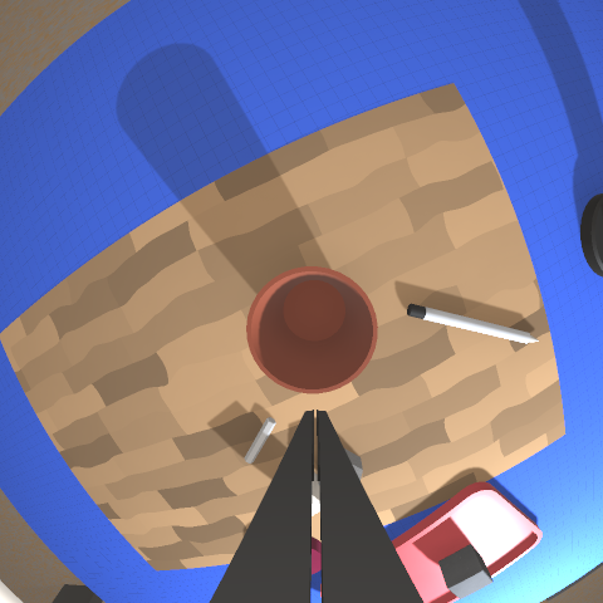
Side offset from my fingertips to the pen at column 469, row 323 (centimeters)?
13.1 centimeters right.
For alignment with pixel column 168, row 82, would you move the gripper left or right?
Left.
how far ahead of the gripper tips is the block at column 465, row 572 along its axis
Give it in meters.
0.108 meters.
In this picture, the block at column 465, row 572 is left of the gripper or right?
Right.
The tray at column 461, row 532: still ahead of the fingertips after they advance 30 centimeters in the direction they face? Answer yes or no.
No.
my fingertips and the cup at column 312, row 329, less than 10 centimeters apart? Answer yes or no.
No.
